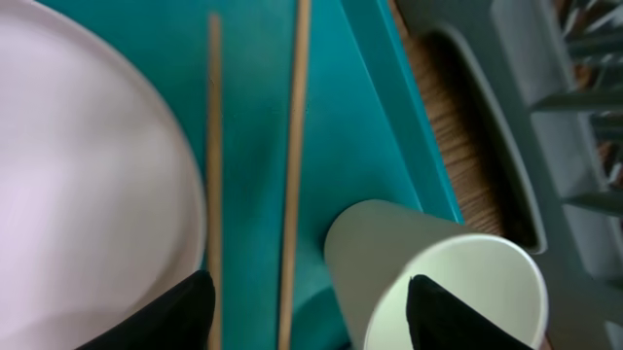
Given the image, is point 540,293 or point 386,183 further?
point 386,183

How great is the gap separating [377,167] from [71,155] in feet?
0.514

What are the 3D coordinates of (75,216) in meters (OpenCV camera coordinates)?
(-0.117, 0.020, 0.155)

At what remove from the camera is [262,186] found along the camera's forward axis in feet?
0.570

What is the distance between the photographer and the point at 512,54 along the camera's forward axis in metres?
0.131

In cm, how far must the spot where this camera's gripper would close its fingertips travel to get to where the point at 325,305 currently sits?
11.3

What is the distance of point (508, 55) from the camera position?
0.132 meters

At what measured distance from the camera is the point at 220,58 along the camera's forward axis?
156 millimetres

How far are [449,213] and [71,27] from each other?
209mm

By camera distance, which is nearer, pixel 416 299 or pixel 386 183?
pixel 416 299

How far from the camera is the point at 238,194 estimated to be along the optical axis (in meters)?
0.172

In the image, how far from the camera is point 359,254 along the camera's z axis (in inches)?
5.40

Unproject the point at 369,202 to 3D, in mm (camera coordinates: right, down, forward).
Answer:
(33, 15, 182)

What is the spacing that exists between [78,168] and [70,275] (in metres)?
0.057

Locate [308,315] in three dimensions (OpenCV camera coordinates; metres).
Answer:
(-0.003, 0.087, 0.196)

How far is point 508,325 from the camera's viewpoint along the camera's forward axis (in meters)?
0.126

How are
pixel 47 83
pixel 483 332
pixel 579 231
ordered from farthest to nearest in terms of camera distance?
pixel 579 231
pixel 47 83
pixel 483 332

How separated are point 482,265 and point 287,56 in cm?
13.3

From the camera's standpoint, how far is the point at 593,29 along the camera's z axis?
0.186m

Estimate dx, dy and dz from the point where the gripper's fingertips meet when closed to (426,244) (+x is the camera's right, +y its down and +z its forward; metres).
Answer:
(0.041, -0.010, 0.014)

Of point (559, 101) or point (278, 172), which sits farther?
point (278, 172)

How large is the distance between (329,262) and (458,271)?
0.213ft

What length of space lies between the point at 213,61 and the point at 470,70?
12.6cm

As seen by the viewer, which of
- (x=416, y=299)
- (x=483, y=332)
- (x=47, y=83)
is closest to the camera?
(x=483, y=332)

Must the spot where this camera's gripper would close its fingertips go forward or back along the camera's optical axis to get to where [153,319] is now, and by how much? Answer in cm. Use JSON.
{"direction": "back", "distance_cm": 3.2}

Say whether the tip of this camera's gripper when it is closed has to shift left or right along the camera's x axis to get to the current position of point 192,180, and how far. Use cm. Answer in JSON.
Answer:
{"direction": "left", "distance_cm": 5.8}

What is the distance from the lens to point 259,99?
164 millimetres
